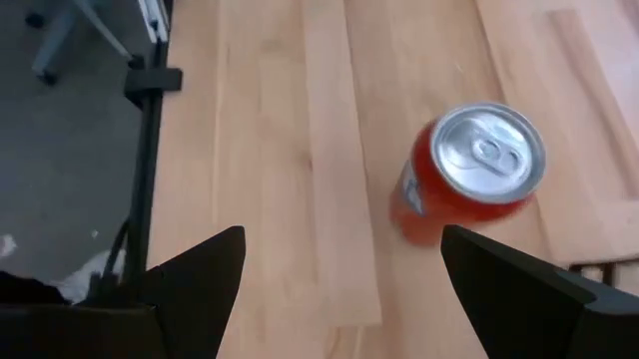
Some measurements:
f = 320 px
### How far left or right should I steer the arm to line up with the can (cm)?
Right by 6.5 centimetres.

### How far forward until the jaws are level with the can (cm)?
5.2 centimetres.

